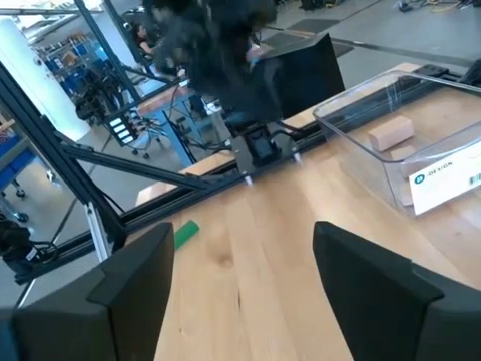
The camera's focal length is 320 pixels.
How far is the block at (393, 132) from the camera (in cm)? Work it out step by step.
Real size ~ 7.0 cm
Endpoints: (371, 143), (412, 123)
Apparent size = sqrt((412 - 371)**2 + (143 - 123)**2) = 46 px
Depth = focal length * real size / apparent size = 320 * 7.0 / 46 = 48.7 cm
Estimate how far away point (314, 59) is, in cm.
229.0
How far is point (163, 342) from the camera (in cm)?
42.0
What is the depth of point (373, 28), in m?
3.659
